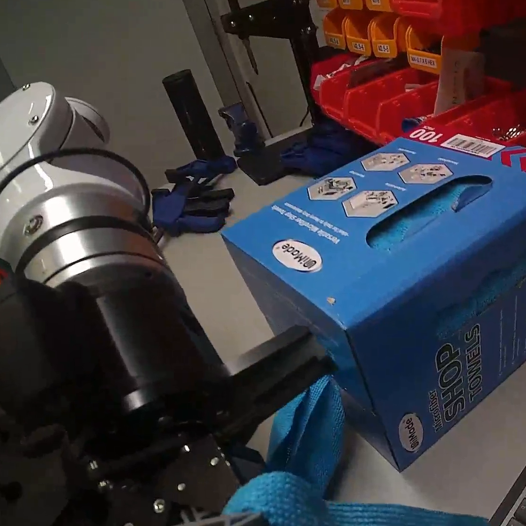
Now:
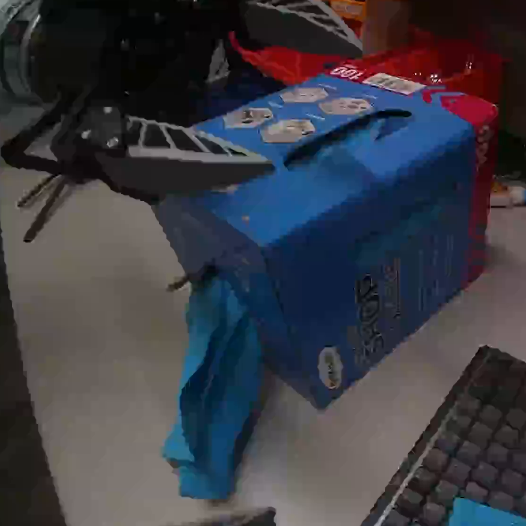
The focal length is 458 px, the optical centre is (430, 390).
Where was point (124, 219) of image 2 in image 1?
[217, 273]
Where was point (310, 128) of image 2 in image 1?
[391, 200]
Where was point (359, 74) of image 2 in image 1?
[438, 136]
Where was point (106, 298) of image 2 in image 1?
hidden
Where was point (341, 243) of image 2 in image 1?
[422, 317]
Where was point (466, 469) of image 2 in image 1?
out of view
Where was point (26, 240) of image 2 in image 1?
hidden
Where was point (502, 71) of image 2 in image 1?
out of view
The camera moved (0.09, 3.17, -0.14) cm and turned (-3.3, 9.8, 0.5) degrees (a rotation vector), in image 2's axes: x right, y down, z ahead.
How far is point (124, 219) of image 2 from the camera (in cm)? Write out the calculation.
Match in image 1: (217, 273)
Lens distortion: too large to triangulate
Depth ~ 58.5 cm
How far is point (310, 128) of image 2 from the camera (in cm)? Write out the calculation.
Match in image 1: (391, 200)
Lens distortion: too large to triangulate
Depth ~ 33.0 cm
